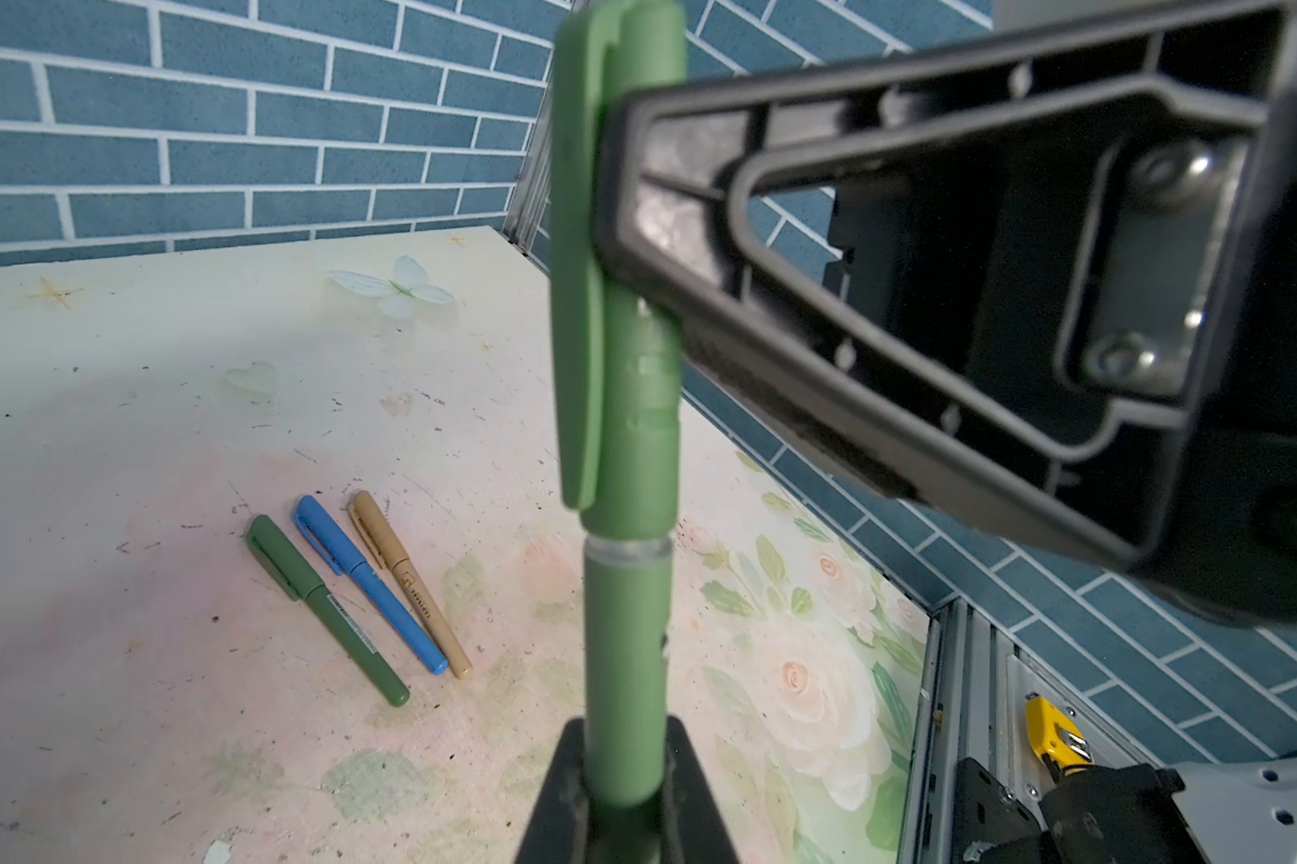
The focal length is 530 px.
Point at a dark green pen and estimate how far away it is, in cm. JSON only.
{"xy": [269, 543], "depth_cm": 31.4}
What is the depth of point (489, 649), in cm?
34.0
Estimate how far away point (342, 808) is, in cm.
25.8
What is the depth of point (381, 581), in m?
0.332
